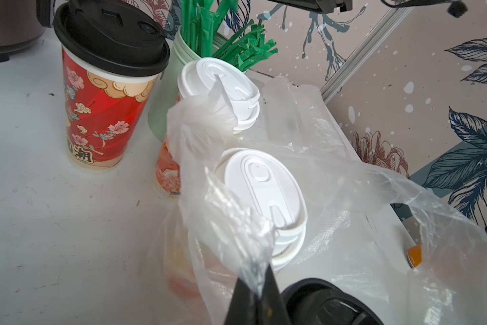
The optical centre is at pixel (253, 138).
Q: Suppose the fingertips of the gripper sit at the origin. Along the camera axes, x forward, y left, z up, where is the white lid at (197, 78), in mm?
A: (114, 51, 99)
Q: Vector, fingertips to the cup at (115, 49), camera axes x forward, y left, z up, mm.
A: (83, 107, 114)
